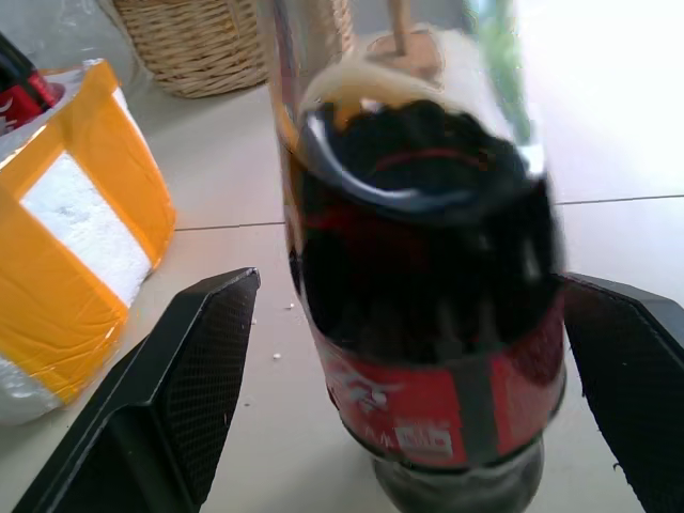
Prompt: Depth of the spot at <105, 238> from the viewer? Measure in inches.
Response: 8.4

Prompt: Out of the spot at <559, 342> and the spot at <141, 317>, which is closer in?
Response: spot at <559, 342>

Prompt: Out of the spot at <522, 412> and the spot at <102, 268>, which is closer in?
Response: spot at <522, 412>

